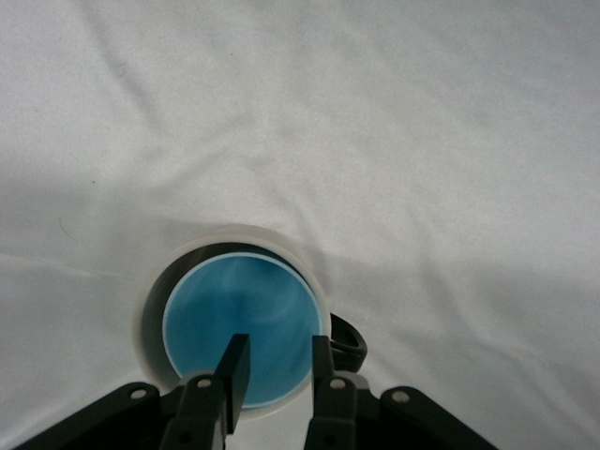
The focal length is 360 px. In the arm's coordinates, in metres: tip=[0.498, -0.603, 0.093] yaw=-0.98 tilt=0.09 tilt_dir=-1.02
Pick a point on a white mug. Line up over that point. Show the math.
White mug: at (151, 310)
Spot straight below the gripper: (277, 319)
Gap right in the image ≈ -0.060 m
Gap up in the image ≈ 0.025 m
Image right, in the arm's axes = (cos(yaw), sin(yaw)) = (cos(-0.98), sin(-0.98)) = (0.557, -0.830)
Image up, in the arm's axes = (-sin(yaw), cos(yaw)) = (0.830, 0.557)
Move = gap right · image right + gap up · image up = -0.060 · (0.557, -0.830) + 0.025 · (0.830, 0.557) = (-0.013, 0.064) m
Target = tip + move = (0.498, -0.603) + (-0.013, 0.064) = (0.485, -0.539) m
Distance to move = √((-0.013)² + 0.064²) = 0.065 m
Already lined up (within 0.02 m)? 0.065 ≥ 0.02, so no
